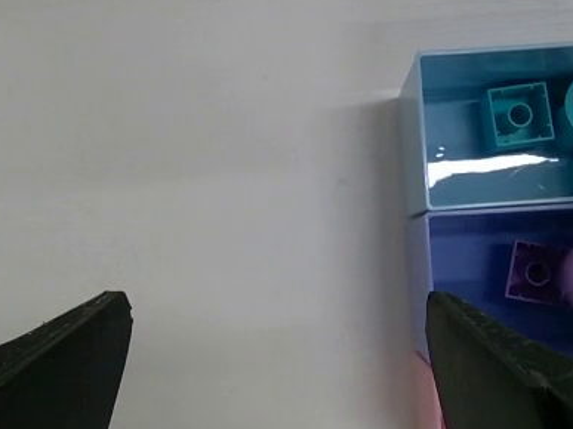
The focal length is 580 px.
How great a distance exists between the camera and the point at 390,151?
0.339 metres

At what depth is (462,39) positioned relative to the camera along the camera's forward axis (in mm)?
340

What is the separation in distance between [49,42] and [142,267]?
0.148 metres

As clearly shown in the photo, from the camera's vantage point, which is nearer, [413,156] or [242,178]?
[413,156]

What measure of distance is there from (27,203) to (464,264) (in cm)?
26.1

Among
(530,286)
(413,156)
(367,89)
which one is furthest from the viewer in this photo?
(367,89)

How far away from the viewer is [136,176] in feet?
1.141

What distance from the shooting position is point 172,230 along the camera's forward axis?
34.4 cm

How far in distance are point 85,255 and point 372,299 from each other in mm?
172

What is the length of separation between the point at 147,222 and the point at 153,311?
53 mm

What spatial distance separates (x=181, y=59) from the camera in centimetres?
35.0

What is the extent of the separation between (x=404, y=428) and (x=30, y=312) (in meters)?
0.232

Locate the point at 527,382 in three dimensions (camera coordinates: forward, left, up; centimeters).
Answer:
(8.4, -3.6, -2.5)

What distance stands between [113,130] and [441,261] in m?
0.208

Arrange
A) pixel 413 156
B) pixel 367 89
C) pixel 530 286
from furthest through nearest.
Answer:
pixel 367 89, pixel 530 286, pixel 413 156

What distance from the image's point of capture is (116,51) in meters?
0.353

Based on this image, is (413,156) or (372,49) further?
(372,49)

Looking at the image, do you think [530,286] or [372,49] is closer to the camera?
[530,286]

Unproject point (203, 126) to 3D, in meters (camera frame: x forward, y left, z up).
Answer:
(0.347, 0.049, 0.052)

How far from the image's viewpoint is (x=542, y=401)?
3.04 inches

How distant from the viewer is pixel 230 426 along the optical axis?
1.098ft

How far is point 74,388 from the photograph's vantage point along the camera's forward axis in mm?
114

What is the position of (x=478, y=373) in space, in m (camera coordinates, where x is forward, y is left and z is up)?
(0.104, -0.035, -0.029)
